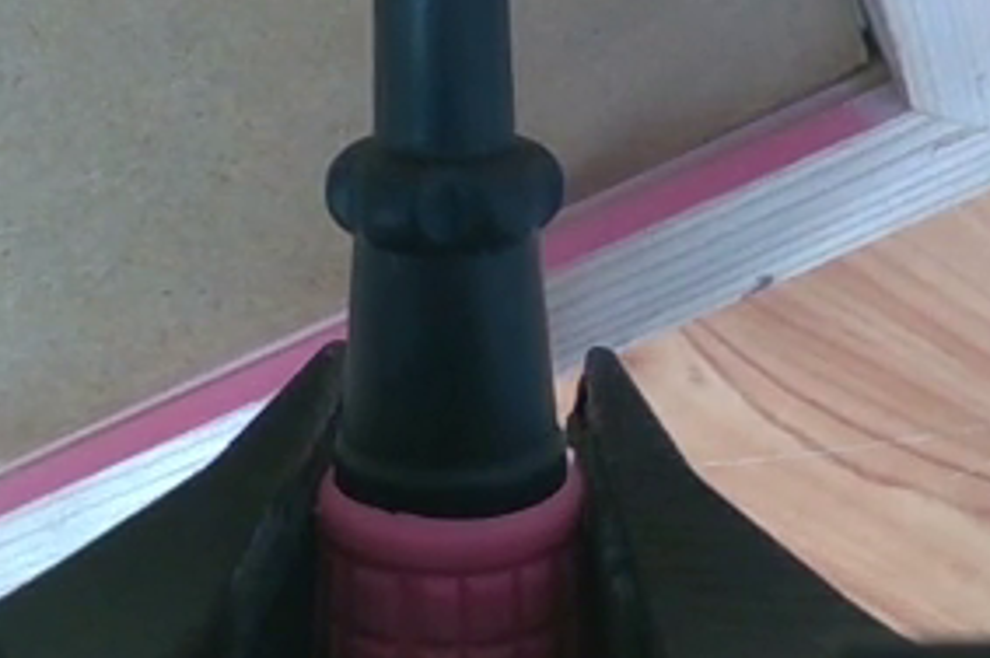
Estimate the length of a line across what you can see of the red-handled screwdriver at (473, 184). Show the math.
Physical size ≈ 1.6 cm
Opposite edges: (330, 186), (561, 184)
Size in pixels = √((561 - 330)² + (186 - 184)²) = 231 px
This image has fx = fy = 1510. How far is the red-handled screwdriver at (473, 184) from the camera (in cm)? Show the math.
Depth = focal length · physical size / size in pixels = 1510 · 1.6 / 231 = 10.5 cm
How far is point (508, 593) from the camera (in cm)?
10.1
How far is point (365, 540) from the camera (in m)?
0.102
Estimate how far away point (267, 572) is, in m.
0.092
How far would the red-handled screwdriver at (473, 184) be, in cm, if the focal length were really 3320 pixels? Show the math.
Depth = focal length · physical size / size in pixels = 3320 · 1.6 / 231 = 23.0 cm
